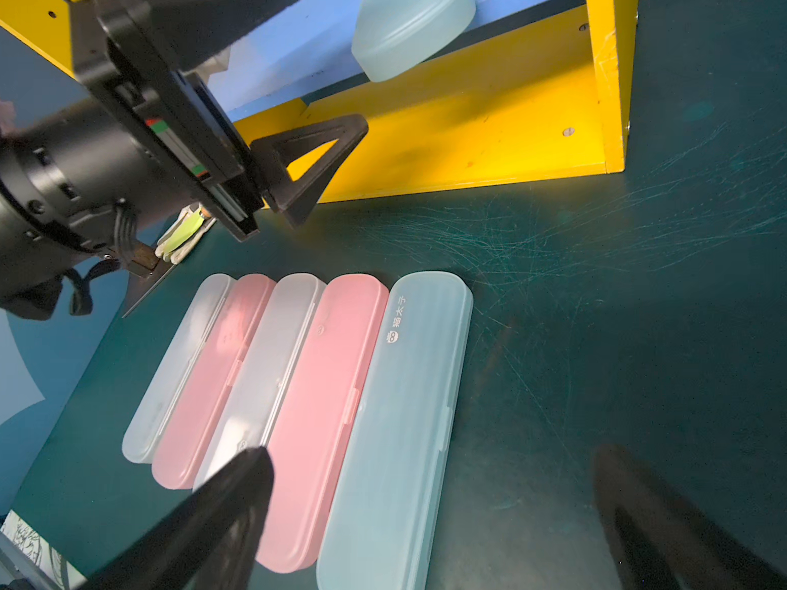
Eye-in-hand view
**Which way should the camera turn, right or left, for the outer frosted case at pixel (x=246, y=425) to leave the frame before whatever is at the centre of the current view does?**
right

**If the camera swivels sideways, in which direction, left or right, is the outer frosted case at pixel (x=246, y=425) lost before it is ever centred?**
right

